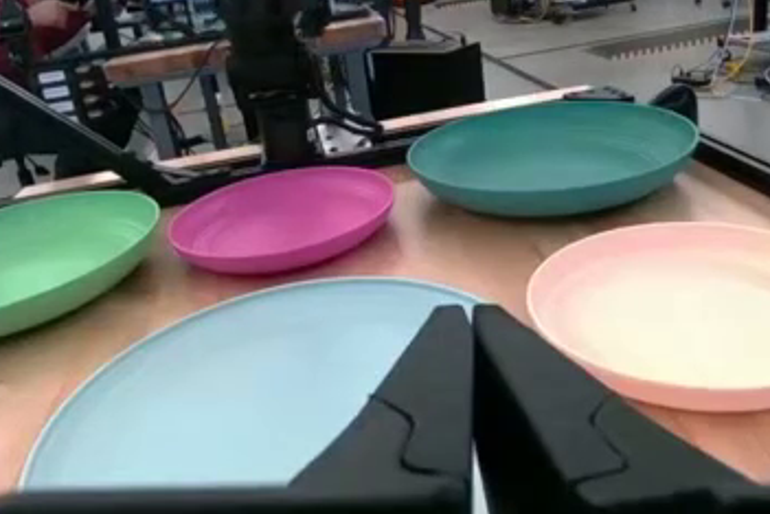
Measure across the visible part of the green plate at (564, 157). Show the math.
Physical size ≈ 24.0 cm
Edges: (416, 171), (693, 146)
Apparent size = √((693 − 416)² + (171 − 146)²) = 278 px
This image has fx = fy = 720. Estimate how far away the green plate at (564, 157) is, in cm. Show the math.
Distance = focal length × physical size ÷ apparent size = 720 × 24.0 ÷ 278 = 62.2 cm
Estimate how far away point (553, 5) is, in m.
5.149
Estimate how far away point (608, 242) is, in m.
0.491
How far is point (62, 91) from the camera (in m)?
2.044
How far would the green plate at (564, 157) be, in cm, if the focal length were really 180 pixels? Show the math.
Distance = focal length × physical size ÷ apparent size = 180 × 24.0 ÷ 278 = 15.5 cm
